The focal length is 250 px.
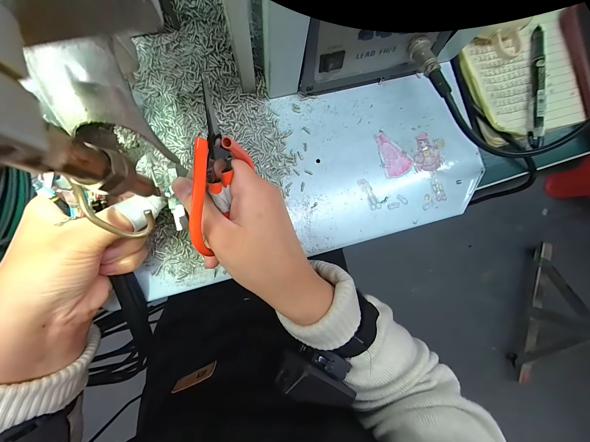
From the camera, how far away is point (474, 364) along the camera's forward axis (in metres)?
1.153

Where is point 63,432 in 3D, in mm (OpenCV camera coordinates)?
(-147, 135, 158)

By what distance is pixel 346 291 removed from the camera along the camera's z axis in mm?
190

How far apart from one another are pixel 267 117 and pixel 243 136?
1.12 inches

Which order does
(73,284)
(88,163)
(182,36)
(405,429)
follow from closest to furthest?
(88,163) < (73,284) < (405,429) < (182,36)

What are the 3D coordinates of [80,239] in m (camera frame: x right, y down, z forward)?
(-0.123, 0.010, 0.142)

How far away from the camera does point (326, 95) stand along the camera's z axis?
0.234m

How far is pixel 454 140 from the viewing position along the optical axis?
9.48 inches

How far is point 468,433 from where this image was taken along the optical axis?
188mm

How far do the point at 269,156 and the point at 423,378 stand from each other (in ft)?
0.802

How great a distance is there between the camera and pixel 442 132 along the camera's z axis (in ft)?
0.789

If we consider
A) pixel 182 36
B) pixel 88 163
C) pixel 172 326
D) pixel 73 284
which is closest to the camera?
pixel 88 163

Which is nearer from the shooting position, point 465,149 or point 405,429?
point 405,429

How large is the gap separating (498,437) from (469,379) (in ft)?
4.396

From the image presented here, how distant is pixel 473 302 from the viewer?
3.721 feet

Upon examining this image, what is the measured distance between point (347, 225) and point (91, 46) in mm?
196

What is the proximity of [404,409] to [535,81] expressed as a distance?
1.142ft

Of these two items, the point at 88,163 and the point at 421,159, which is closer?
the point at 88,163

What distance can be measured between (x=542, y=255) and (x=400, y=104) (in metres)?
1.193

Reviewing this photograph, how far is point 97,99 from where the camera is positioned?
0.331 ft

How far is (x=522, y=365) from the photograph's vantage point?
3.124 ft

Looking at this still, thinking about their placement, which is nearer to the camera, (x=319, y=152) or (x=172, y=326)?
(x=319, y=152)

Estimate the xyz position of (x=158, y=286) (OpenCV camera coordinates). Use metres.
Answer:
(-0.114, 0.055, 0.209)
